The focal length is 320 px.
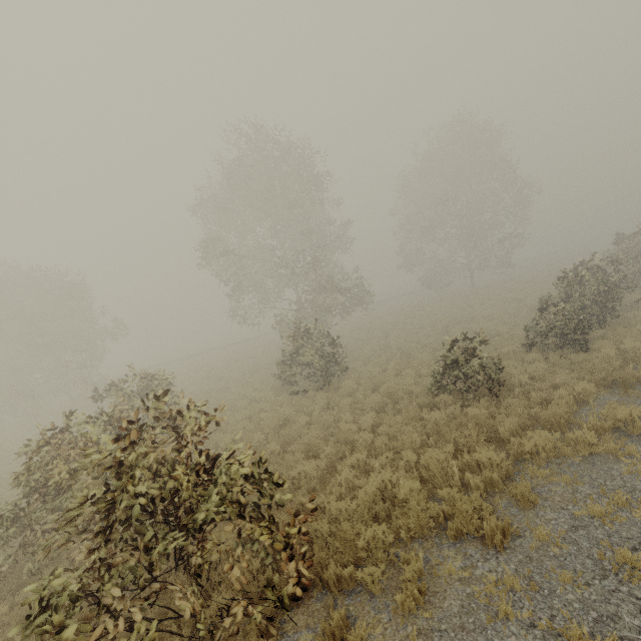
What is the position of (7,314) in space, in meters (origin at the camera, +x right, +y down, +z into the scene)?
(-23.30, -0.41, 23.86)

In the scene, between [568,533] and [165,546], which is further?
[568,533]

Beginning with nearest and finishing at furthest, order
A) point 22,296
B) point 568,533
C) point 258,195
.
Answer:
point 568,533
point 258,195
point 22,296

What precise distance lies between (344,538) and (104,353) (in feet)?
106

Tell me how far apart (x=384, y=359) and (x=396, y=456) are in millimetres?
9033

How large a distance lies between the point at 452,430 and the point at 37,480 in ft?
32.4

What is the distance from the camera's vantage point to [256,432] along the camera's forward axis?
12125 millimetres

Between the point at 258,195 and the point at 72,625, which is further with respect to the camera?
the point at 258,195

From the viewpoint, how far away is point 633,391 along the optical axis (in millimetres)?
8359

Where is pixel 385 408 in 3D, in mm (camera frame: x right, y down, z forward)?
(2296, 3115, 11391)

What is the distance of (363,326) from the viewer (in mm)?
30906

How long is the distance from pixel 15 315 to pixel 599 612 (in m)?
31.8

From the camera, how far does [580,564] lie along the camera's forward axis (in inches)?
178

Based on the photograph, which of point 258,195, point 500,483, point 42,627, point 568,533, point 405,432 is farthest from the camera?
point 258,195

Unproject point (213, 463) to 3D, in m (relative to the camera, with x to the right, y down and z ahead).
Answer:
(-1.56, 2.09, 4.70)

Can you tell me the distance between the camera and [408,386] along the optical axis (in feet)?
42.2

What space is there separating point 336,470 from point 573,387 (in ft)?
24.0

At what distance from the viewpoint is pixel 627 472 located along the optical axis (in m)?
5.92

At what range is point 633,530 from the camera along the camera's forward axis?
4.82m

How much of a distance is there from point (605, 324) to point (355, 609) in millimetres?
14273

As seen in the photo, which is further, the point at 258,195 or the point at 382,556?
the point at 258,195

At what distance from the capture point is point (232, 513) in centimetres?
461
